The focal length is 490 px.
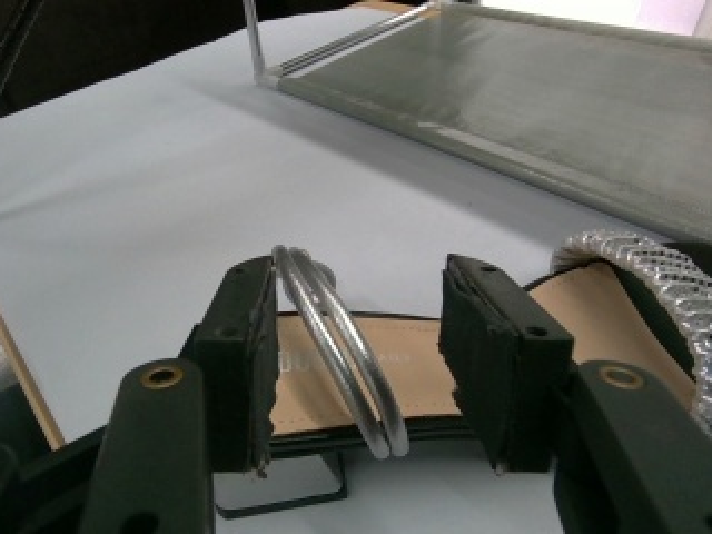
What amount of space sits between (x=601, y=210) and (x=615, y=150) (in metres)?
0.067

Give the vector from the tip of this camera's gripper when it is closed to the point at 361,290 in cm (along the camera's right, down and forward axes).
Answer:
(0.2, 0.6, 14.2)

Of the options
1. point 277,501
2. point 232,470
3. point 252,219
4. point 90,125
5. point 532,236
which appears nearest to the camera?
point 232,470

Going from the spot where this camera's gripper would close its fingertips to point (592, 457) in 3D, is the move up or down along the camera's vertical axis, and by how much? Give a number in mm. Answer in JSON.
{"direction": "down", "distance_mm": 18}

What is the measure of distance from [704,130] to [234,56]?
16.73 inches

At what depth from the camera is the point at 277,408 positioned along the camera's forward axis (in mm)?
151

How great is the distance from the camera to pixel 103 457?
0.053 m

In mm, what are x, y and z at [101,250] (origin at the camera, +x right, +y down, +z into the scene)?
(-161, -11, 294)

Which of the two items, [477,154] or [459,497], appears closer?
[459,497]

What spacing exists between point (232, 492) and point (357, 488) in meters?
0.047

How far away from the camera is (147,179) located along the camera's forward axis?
1.147 ft

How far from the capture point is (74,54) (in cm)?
111.7

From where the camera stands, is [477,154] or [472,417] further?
[477,154]

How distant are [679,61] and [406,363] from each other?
39.6 centimetres

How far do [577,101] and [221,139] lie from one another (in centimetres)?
27.6

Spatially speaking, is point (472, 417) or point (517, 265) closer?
point (472, 417)

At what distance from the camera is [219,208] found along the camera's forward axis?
0.317 m

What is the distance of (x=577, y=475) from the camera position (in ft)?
0.227

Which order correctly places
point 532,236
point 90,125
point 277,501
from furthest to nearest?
1. point 90,125
2. point 532,236
3. point 277,501

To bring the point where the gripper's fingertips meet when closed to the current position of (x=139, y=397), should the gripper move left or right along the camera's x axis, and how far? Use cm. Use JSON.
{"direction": "left", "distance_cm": 2.9}

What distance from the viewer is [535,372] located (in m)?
0.074

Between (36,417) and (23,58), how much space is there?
3.870 feet

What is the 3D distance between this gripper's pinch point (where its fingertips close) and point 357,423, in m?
0.045

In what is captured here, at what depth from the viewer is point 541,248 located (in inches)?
10.55

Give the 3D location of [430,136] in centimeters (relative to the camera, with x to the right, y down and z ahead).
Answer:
(5.2, -9.3, 34.8)

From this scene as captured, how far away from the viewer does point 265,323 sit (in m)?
0.083

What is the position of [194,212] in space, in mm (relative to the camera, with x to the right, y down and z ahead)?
(-108, -36, 315)
